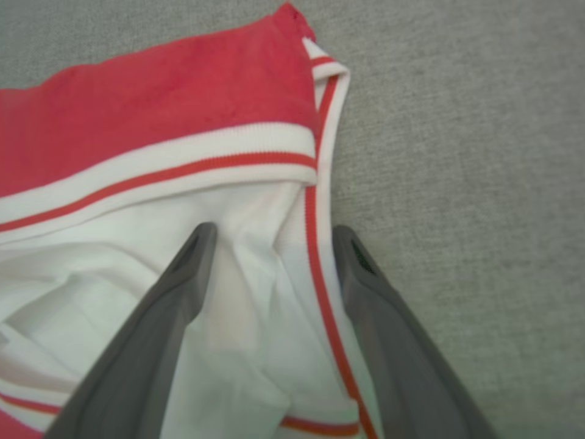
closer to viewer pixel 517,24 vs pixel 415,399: pixel 415,399
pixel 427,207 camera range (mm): 96
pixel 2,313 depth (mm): 100
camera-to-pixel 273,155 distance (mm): 91
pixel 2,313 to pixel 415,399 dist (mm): 136
